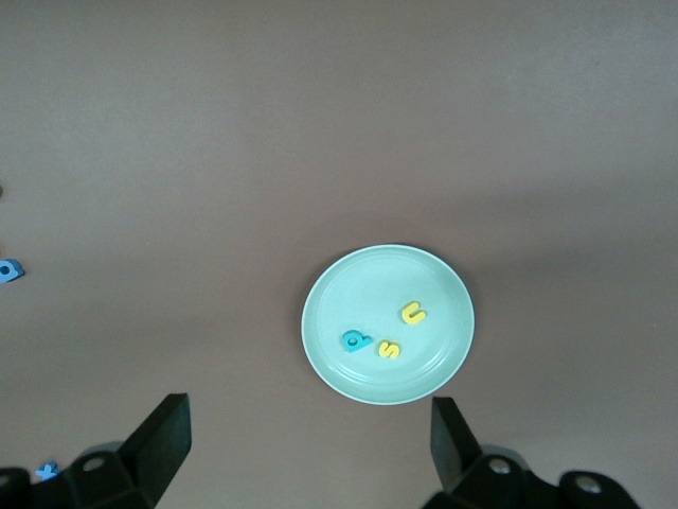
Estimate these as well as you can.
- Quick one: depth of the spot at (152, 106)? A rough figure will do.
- 0.43 meters, roughly.
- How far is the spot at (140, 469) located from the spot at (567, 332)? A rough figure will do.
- I'd say 0.51 meters.
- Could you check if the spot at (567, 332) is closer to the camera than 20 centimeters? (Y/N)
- N.
